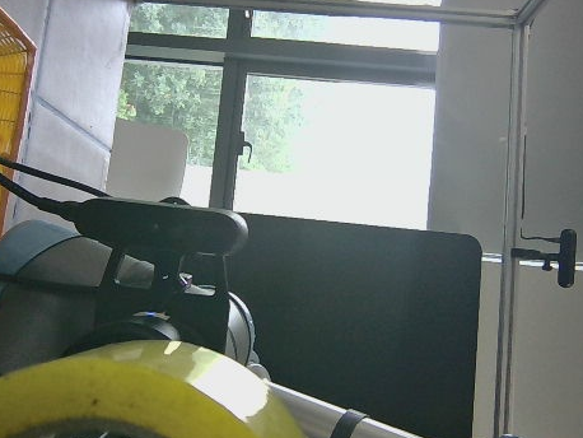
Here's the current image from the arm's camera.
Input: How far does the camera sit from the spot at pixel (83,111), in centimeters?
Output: 117.8
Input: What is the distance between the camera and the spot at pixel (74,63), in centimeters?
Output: 111.0
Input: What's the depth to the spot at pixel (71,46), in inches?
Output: 42.9
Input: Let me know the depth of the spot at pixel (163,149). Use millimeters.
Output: 2476
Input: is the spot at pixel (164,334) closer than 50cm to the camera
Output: yes
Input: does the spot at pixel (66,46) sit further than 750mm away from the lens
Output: yes
